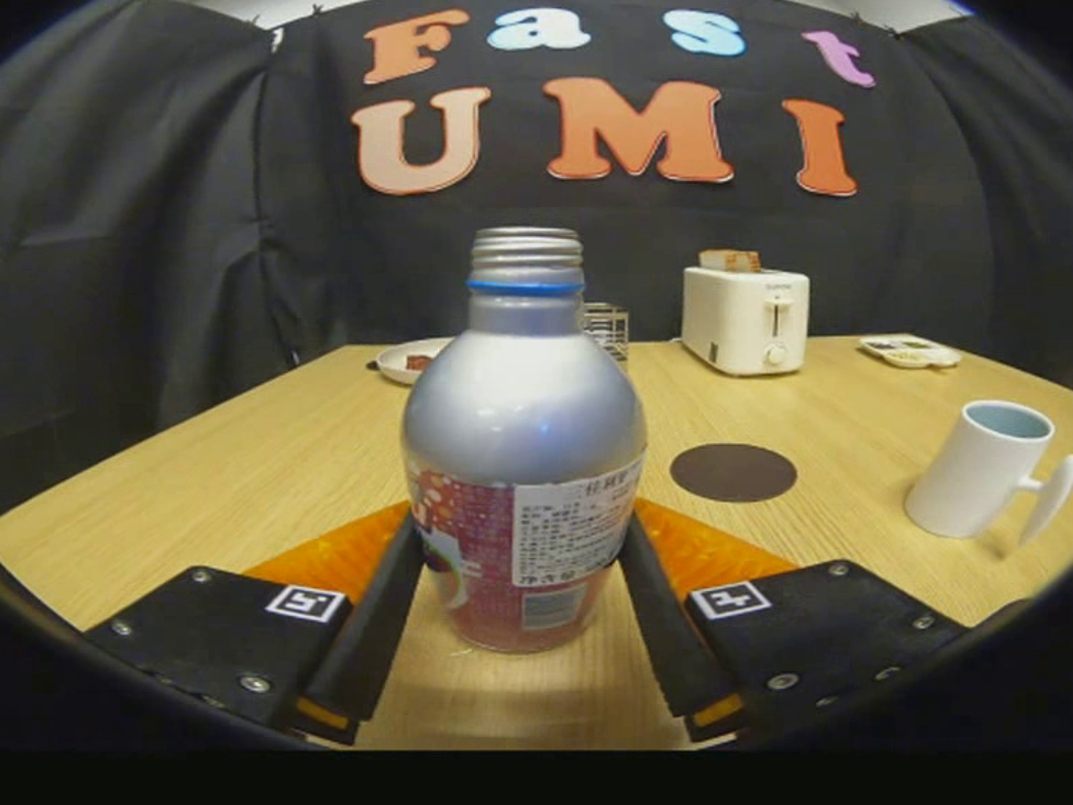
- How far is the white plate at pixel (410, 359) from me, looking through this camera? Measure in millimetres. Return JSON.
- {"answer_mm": 654}
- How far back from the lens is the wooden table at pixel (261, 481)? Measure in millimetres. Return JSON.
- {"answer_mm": 314}
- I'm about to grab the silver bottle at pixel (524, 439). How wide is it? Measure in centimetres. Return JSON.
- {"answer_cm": 6.1}
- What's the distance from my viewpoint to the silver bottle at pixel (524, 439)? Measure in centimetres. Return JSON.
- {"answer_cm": 9.7}
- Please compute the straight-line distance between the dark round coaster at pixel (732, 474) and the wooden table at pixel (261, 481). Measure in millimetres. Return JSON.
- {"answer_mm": 371}
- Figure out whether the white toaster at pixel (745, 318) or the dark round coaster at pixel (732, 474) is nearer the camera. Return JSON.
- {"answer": "dark round coaster"}
